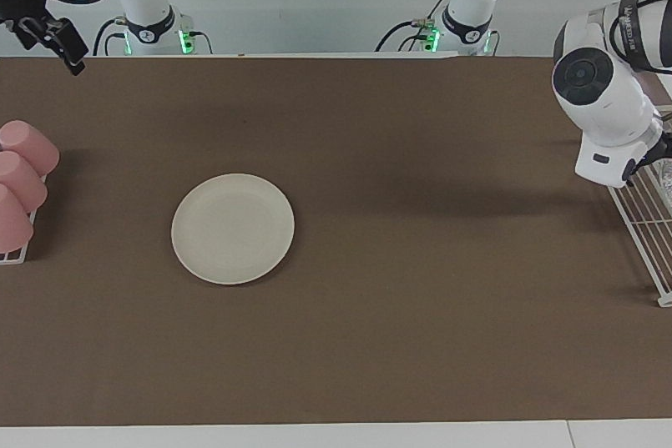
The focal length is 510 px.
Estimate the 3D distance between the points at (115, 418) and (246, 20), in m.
1.475
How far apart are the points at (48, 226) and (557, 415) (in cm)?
93.5
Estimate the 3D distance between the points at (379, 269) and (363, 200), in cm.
14.5
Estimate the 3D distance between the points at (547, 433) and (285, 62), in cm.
90.3
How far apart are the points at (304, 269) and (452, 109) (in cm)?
51.4
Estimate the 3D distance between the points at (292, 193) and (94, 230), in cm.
38.2
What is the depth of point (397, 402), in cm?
80.3
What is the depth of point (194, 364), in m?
0.835
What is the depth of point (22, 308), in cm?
88.0
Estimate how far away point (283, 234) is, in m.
0.962
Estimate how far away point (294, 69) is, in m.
1.224
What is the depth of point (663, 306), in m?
0.900
